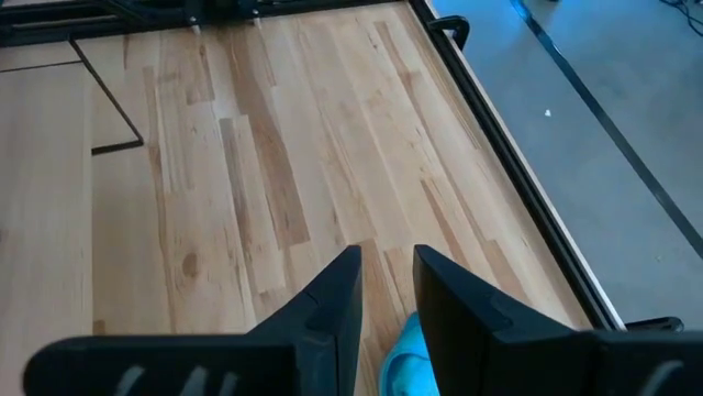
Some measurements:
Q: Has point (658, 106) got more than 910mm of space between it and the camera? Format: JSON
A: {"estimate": true}
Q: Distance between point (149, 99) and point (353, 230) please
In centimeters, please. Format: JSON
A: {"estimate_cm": 38.3}
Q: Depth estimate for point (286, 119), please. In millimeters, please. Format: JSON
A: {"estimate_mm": 566}
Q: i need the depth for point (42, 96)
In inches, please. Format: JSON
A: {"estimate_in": 14.4}
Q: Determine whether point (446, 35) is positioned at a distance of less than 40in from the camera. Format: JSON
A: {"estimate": true}
